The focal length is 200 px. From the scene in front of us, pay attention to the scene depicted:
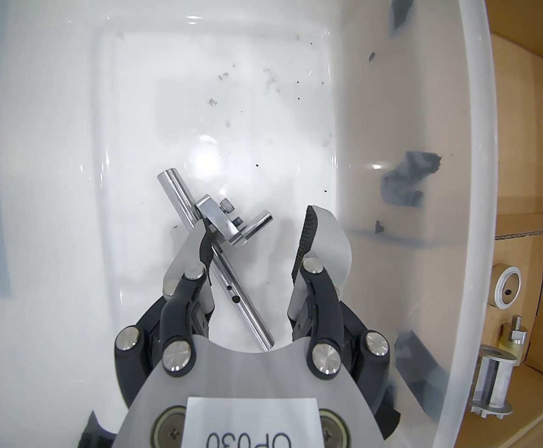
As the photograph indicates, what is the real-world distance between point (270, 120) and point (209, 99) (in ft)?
0.15

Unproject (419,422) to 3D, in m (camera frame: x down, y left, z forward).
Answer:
(0.110, -0.087, 0.100)

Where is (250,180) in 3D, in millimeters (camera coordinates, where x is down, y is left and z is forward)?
(-28, 8, 151)

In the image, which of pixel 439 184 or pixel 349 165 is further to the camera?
pixel 349 165

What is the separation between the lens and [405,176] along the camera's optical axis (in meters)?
0.11

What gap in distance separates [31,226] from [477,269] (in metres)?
0.25

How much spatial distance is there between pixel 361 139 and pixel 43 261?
23.1 cm

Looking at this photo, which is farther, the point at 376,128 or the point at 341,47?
the point at 341,47

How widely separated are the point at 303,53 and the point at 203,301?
17.9 centimetres

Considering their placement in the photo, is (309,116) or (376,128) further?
(309,116)

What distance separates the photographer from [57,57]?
0.403ft

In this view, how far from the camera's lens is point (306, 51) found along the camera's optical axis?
0.486ft

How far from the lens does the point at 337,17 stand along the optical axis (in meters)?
0.14

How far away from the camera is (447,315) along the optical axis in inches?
3.45

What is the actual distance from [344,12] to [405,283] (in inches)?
7.03

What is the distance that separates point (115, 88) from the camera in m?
0.13

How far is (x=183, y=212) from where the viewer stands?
0.14 m

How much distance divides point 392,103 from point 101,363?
257mm

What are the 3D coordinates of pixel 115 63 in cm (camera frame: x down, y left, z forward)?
(-10.4, 9.5, 13.2)

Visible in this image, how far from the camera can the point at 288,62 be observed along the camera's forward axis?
14.7cm

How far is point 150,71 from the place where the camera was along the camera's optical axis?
0.14 m
